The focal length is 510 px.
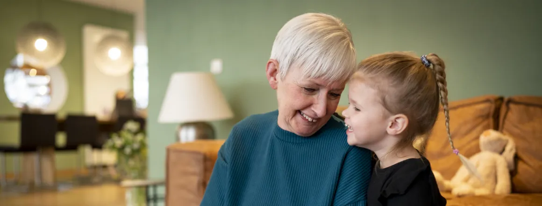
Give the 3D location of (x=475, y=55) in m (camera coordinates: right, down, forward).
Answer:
(1.19, -0.27, 2.97)

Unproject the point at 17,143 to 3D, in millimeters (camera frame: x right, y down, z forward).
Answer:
(-3862, 623, 7754)

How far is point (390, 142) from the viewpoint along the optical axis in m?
1.24

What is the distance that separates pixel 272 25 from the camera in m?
3.89

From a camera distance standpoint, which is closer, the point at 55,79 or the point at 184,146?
the point at 184,146

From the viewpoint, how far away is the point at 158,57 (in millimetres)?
4797

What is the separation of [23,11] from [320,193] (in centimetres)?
793

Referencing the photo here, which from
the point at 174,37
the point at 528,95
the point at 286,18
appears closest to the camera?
the point at 528,95

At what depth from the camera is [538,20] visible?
277 cm

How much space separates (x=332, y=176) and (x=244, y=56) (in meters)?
2.98

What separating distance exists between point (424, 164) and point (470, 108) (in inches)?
65.8

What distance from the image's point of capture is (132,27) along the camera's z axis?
974 cm

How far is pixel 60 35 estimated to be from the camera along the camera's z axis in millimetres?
4902

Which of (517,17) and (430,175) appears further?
(517,17)

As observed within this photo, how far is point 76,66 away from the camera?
28.2ft

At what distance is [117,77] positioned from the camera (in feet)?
30.7

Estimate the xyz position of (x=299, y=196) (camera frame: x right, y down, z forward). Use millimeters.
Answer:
(67, 222, 1210)

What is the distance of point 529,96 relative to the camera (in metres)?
2.59

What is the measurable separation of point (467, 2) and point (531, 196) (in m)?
1.25

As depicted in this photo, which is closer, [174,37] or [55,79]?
[174,37]

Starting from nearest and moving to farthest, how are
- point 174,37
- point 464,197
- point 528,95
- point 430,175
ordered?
1. point 430,175
2. point 464,197
3. point 528,95
4. point 174,37

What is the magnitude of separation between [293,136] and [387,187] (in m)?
0.27

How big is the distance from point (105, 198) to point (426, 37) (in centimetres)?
388
